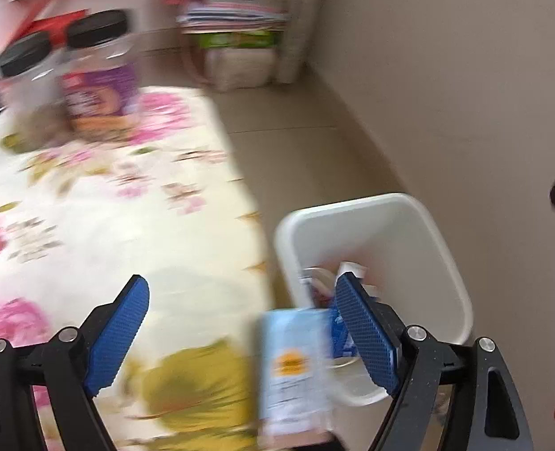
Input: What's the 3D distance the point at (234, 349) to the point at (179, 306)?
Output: 2.5 inches
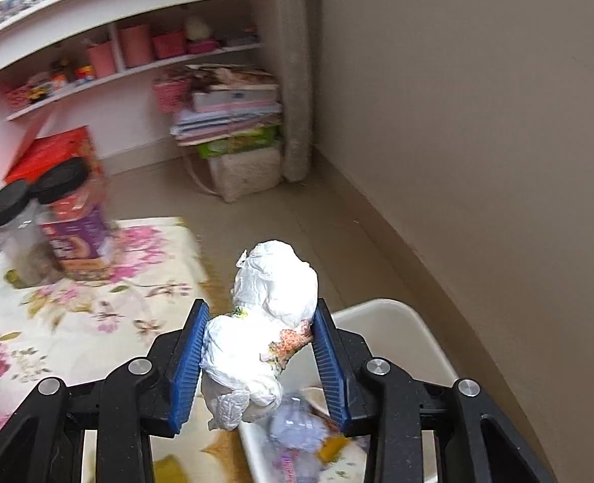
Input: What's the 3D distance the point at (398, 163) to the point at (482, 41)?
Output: 14.0 inches
